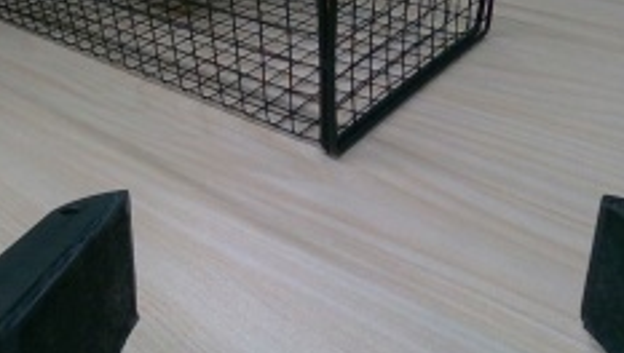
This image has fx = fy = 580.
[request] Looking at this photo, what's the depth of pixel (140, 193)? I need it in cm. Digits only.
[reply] 21.4
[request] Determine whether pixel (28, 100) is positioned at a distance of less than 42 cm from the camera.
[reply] Yes
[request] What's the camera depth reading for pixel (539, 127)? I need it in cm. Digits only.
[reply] 24.5
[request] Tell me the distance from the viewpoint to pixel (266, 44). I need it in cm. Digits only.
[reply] 31.1
